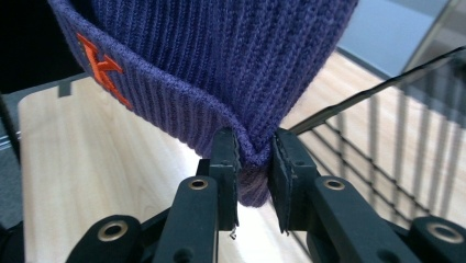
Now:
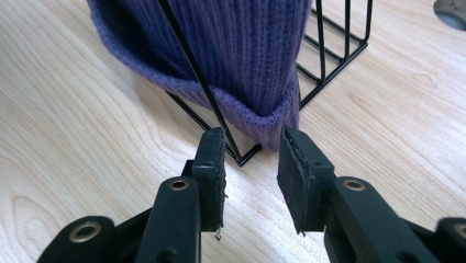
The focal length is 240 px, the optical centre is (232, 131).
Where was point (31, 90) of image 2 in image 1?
hidden
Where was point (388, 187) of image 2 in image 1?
out of view
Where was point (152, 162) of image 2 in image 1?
out of view
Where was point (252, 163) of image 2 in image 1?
out of view
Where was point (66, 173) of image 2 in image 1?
out of view
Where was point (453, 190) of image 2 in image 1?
out of view
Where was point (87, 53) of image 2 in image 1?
hidden
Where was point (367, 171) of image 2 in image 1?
out of view
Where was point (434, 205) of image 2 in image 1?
out of view
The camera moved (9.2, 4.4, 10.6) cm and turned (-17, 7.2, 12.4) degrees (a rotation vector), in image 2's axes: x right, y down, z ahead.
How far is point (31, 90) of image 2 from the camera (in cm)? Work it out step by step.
Same point in image 1: hidden, so can't triangulate
Depth ≈ 19.4 cm
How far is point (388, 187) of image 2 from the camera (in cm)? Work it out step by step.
Same point in image 1: out of view, so can't triangulate
Depth ≈ 16.1 cm
